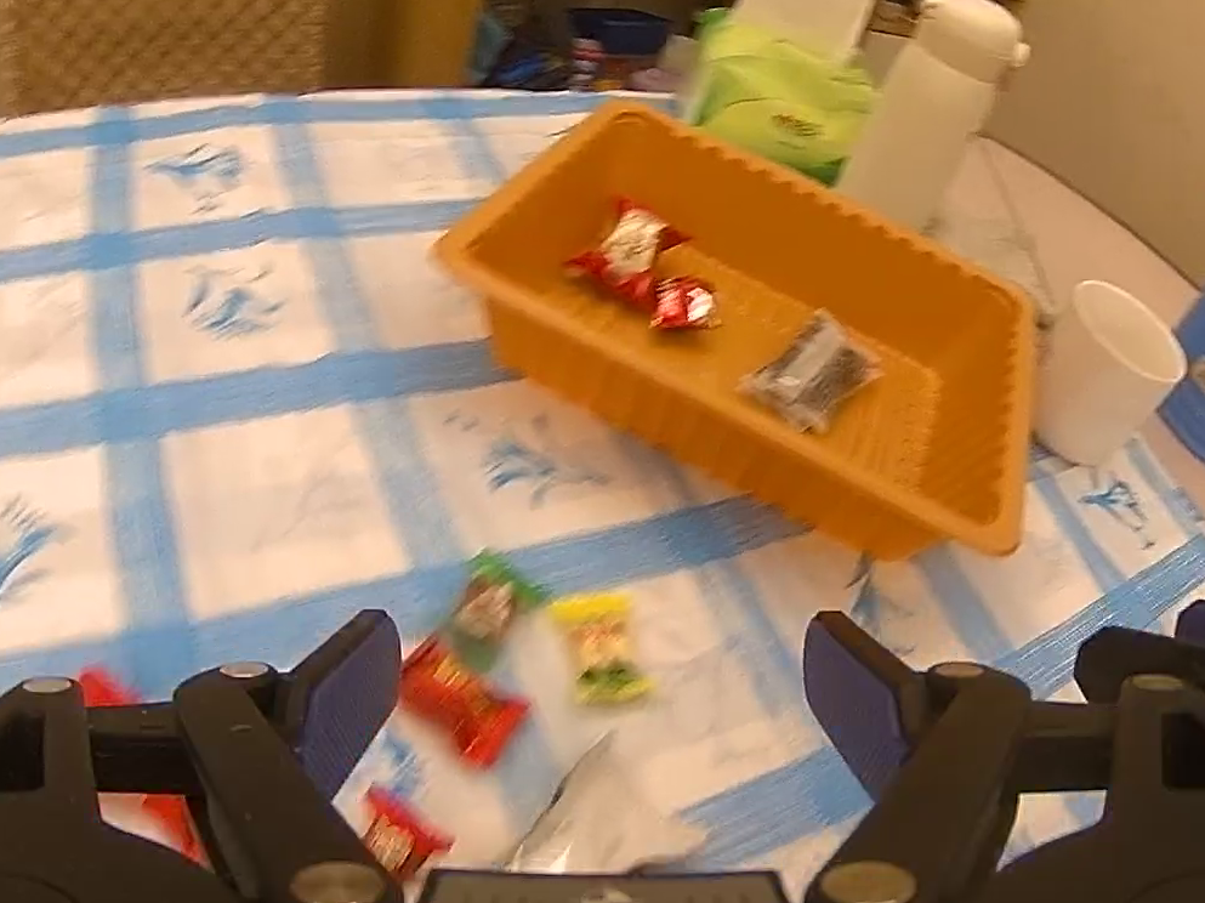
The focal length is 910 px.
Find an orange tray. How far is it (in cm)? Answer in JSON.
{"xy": [981, 368], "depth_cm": 46.3}
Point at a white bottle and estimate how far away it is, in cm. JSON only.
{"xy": [932, 107], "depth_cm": 50.1}
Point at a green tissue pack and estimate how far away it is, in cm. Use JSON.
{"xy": [780, 95], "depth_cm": 58.8}
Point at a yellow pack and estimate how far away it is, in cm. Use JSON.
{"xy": [604, 647], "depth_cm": 32.5}
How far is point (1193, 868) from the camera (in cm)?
5.3
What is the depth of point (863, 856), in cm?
6.3
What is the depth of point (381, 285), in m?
0.441
